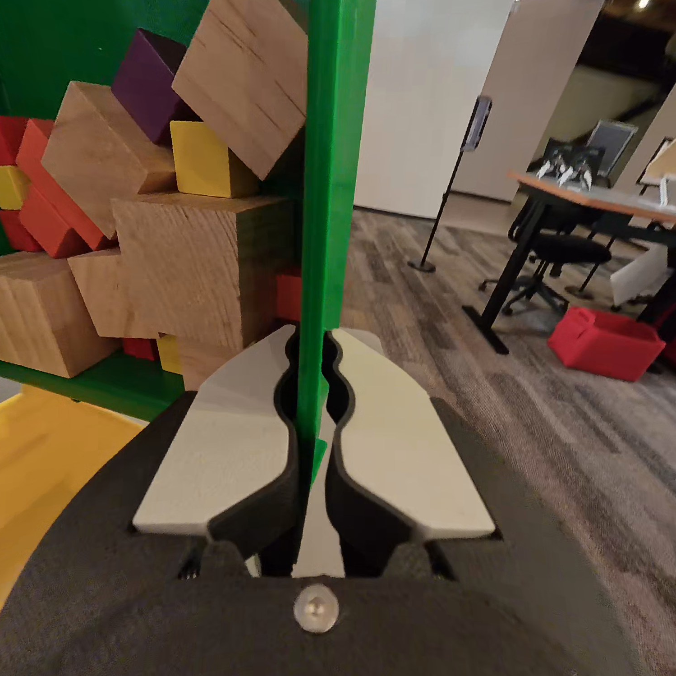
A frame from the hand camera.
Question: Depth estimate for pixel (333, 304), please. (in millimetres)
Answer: 118 millimetres

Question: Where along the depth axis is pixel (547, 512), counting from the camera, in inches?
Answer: 2.6 inches

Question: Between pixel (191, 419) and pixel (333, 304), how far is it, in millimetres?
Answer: 57 millimetres

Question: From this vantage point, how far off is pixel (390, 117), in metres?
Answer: 4.074 metres

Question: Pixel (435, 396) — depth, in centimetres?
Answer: 168.2 centimetres

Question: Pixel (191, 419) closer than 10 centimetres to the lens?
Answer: yes

